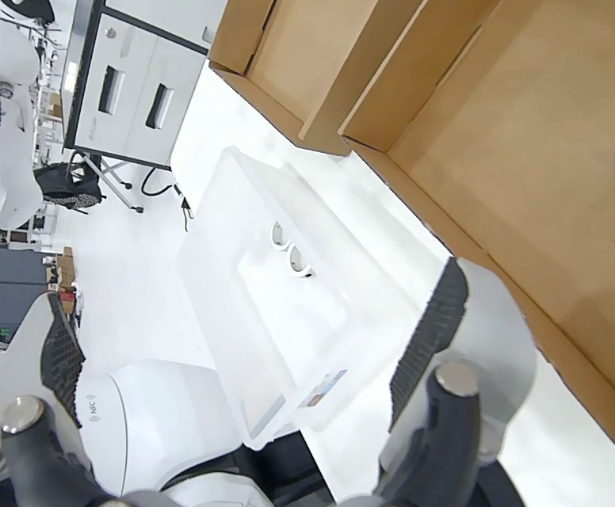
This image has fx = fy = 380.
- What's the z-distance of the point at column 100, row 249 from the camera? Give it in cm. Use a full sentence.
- The range from the camera to the point at column 100, row 249 is 343.5cm.
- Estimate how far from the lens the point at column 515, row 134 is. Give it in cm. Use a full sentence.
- The point at column 515, row 134 has a depth from the camera of 31.2cm.
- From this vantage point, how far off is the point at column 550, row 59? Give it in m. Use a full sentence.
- In camera coordinates, the point at column 550, row 59 has a depth of 0.299m.
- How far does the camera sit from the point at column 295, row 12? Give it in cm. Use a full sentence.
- The z-distance from the camera to the point at column 295, row 12 is 55.2cm.
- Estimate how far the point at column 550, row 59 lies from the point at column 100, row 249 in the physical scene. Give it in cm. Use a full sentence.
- The direct distance between the point at column 100, row 249 and the point at column 550, row 59 works out to 383.1cm.
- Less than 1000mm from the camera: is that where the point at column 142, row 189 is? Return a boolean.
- false
